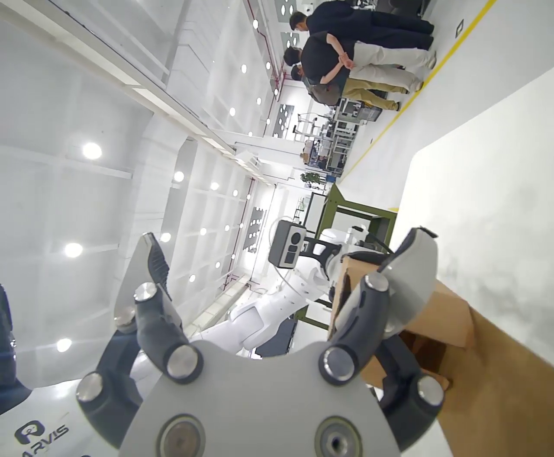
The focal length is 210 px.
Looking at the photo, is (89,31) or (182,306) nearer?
(89,31)

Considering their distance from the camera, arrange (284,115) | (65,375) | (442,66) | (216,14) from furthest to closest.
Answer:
(284,115), (216,14), (65,375), (442,66)

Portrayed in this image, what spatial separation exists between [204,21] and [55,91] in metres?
2.92

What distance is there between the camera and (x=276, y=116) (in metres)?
6.76

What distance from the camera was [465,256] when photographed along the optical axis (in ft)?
0.96

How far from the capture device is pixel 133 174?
4.03 metres

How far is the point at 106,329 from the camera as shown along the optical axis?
3.92 meters

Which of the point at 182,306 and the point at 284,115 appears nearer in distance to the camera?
the point at 182,306

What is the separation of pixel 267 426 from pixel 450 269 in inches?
15.84

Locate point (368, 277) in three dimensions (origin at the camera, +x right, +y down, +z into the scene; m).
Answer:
(0.038, 0.020, 0.077)

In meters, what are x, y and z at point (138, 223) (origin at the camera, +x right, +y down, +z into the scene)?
(-2.627, -0.029, 4.132)

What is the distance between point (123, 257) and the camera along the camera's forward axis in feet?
13.22

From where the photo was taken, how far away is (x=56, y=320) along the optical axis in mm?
3225

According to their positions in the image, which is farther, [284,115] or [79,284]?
[284,115]

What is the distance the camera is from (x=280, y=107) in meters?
6.69

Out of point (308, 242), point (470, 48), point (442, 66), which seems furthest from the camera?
point (442, 66)

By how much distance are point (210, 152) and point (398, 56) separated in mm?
4548

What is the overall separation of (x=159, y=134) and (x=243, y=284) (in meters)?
4.86

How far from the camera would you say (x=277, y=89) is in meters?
6.58

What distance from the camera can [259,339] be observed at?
520mm

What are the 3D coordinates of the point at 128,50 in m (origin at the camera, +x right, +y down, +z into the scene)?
(-2.227, -2.787, 3.048)

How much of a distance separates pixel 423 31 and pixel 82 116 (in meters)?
4.68

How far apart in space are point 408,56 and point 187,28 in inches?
151.63
